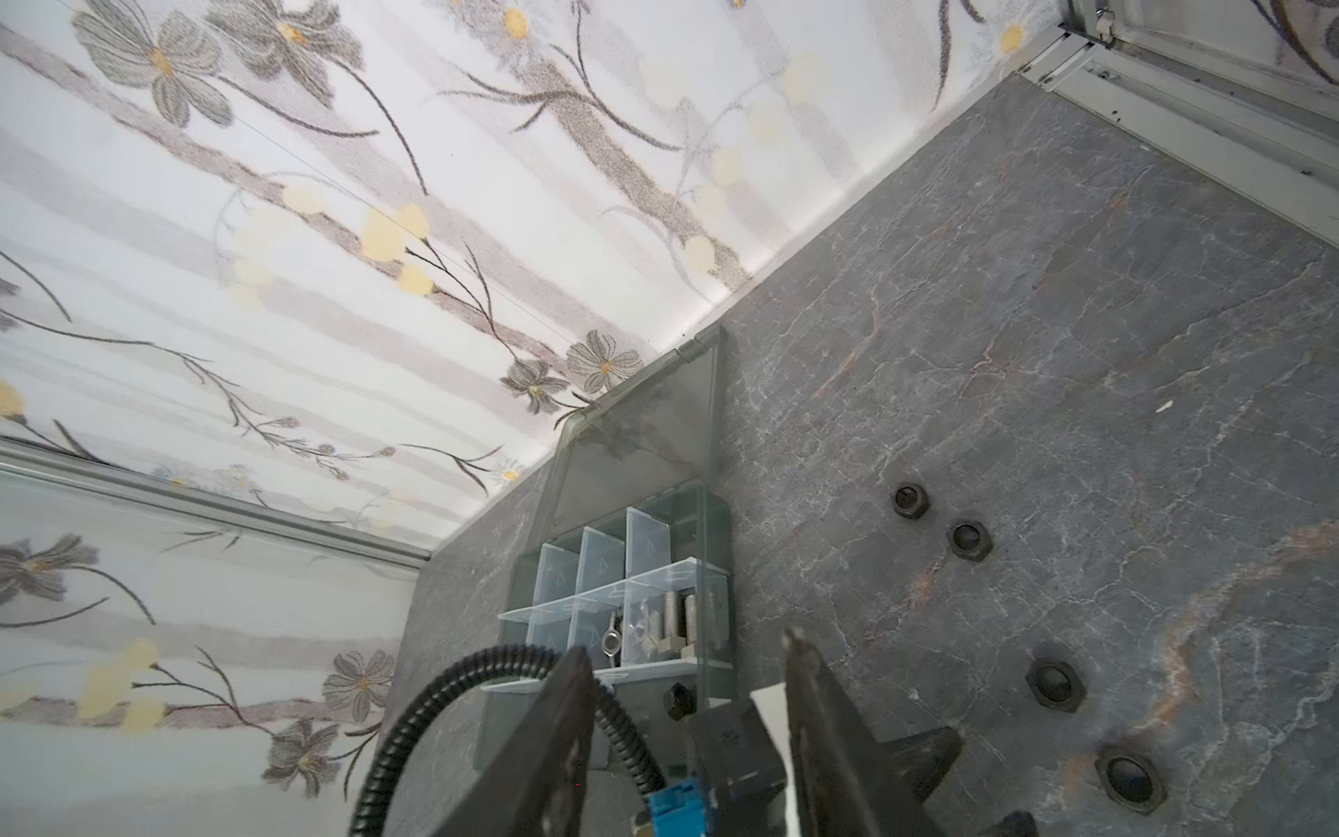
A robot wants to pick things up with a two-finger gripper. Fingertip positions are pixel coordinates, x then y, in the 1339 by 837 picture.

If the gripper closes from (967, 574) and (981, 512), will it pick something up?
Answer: Yes

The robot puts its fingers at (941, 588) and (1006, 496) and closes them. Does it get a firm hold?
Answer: Yes

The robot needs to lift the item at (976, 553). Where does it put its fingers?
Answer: [[947, 570], [1001, 515]]

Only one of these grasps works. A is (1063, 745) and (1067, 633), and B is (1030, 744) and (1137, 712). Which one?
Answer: A

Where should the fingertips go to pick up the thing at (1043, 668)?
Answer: [[1045, 732], [1068, 639]]

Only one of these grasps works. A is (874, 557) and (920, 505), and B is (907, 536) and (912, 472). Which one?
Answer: B

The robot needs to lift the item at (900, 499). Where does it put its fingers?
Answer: [[890, 530], [936, 477]]

